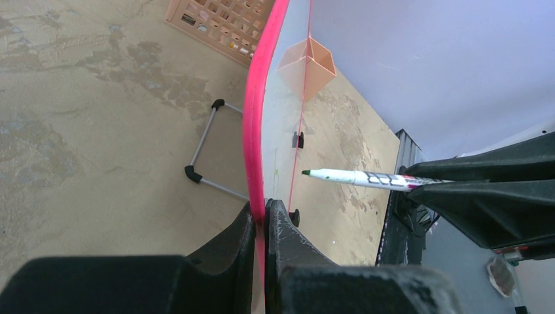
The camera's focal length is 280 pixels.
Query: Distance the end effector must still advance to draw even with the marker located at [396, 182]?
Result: Roughly 3.2 cm
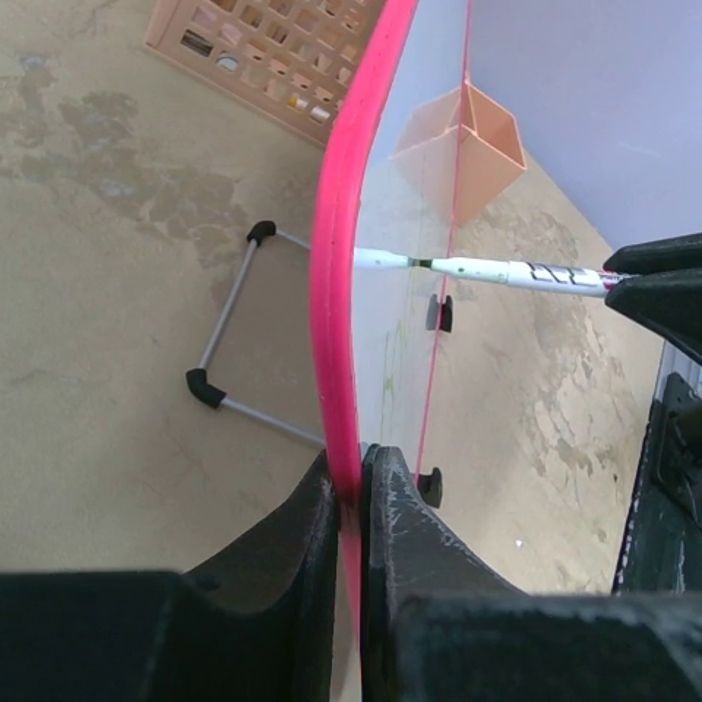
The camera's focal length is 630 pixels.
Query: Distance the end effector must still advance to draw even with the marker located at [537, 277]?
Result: Roughly 10.2 cm
